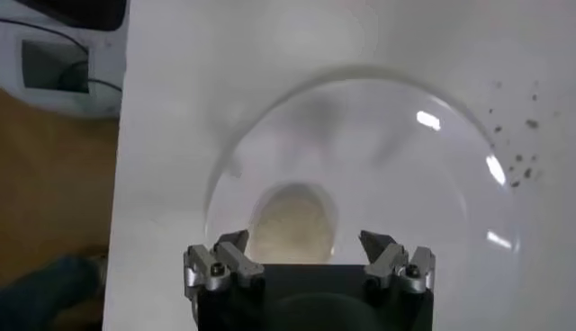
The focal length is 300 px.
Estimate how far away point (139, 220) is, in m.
0.280
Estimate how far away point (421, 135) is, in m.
0.293
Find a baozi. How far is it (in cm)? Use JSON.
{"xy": [292, 224], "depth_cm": 28.9}
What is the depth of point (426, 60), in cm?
29.5
